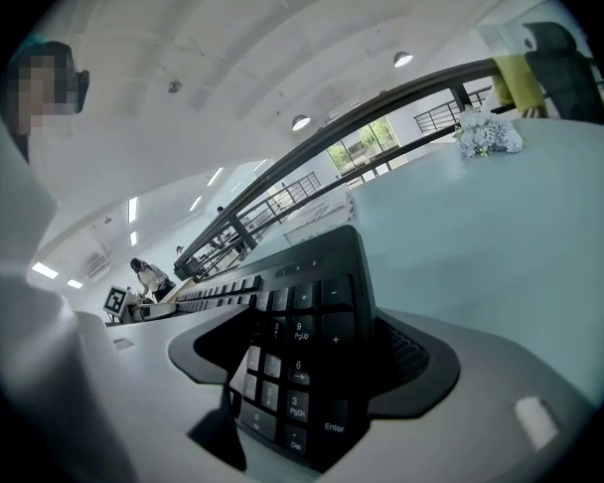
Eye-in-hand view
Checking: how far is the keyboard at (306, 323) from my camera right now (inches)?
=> Around 3.4 inches.
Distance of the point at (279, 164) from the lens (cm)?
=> Roughly 65.6 centimeters.
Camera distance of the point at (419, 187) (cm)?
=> 23.4 centimeters, roughly.
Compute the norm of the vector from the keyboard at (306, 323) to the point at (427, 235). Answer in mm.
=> Estimated: 167 millimeters.
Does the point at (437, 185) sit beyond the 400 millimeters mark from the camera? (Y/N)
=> N
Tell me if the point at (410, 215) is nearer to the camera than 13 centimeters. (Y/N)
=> N
